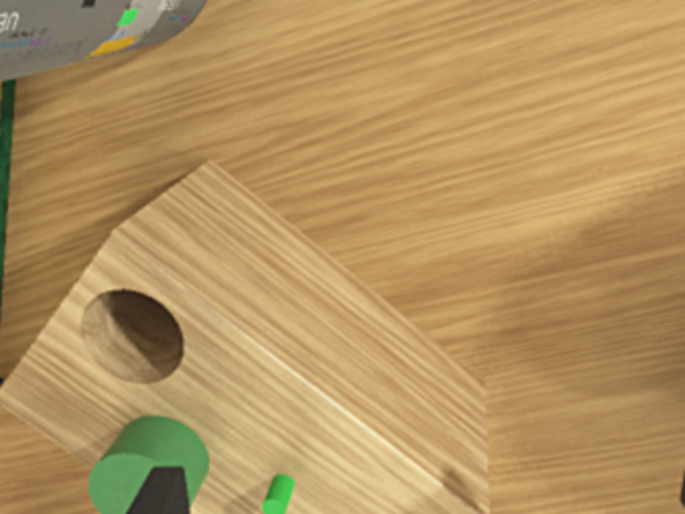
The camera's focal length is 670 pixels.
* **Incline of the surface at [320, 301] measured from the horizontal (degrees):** 90°
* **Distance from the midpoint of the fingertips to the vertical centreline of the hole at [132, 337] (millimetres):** 74 millimeters
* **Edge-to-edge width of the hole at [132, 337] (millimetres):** 26 millimeters
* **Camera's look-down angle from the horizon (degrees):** 65°
